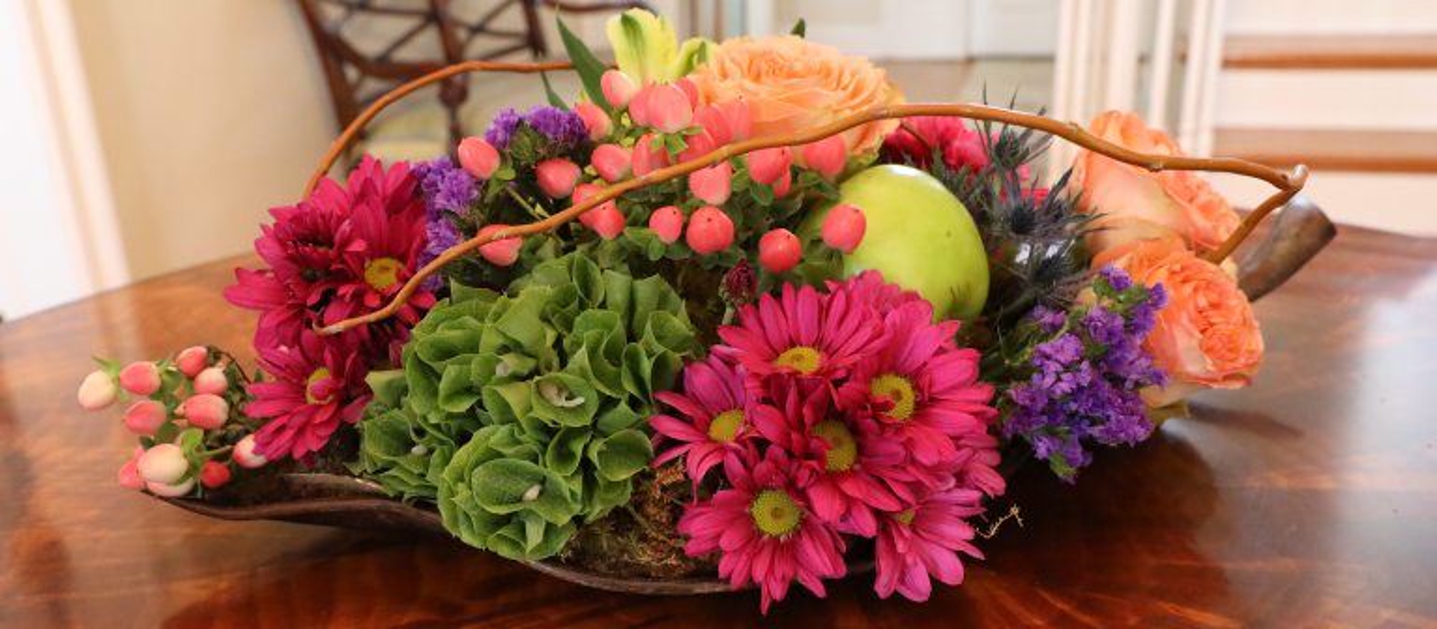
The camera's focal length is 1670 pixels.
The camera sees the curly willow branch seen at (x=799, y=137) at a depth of 65.1 cm.
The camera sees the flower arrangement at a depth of 71.3 cm.
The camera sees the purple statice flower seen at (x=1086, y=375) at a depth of 67.2 cm.
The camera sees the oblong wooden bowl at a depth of 67.4 cm.
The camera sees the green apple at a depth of 71.9 cm.
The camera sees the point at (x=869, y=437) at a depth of 62.3 cm.
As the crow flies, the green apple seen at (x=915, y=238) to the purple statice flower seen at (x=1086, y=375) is 9.7 cm.
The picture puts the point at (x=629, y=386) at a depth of 63.9 cm.
